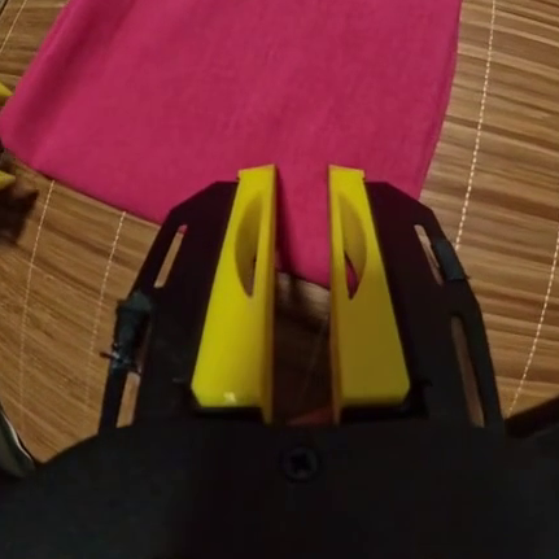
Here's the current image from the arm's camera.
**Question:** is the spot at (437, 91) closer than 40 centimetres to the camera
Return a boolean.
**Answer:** True

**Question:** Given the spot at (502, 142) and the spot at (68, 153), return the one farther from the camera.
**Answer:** The spot at (68, 153)

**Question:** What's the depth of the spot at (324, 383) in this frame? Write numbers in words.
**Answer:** Twenty-two centimetres

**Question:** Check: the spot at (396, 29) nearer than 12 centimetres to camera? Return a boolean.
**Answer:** False

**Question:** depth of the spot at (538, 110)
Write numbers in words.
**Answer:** Eighteen centimetres

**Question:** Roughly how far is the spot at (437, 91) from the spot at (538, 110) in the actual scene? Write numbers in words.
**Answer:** Eight centimetres

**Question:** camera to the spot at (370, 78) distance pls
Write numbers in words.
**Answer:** Nineteen centimetres

